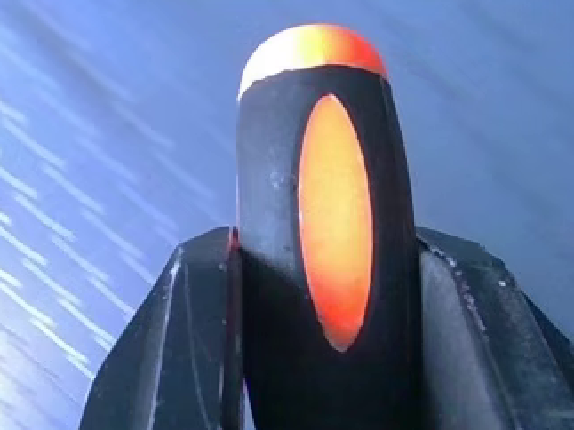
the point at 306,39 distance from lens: 3.6 inches
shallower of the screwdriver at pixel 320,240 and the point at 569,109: The screwdriver at pixel 320,240
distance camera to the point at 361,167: 3.3 inches
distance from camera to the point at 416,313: 3.4 inches
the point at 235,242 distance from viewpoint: 3.5 inches
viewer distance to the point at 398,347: 3.3 inches
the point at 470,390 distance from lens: 2.8 inches
